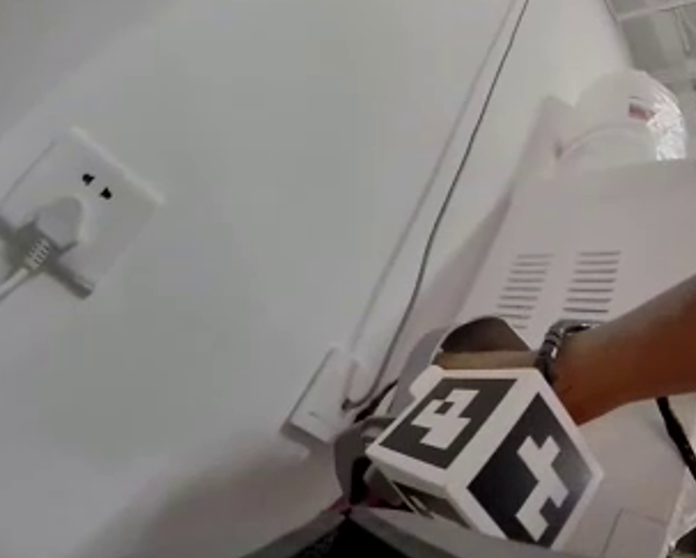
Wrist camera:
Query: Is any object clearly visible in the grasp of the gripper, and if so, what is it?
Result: No object can be clearly seen in the grasp of the gripper.
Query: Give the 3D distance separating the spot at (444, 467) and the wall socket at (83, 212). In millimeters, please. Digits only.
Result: 259
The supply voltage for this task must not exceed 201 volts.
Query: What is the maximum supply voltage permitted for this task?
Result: The maximum permitted supply voltage is 201 volts.
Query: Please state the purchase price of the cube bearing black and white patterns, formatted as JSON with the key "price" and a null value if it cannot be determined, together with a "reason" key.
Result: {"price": null, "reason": "The purchase price cannot be determined from the photo."}
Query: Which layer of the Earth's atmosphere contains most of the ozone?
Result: The stratosphere.
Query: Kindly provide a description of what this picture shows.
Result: The picture shows a tilted view of a white wall with electrical fittings and cables, beside a pale vented surface, with a person's arm wearing a dark bracelet and a cube bearing black and white marker patterns in the foreground.
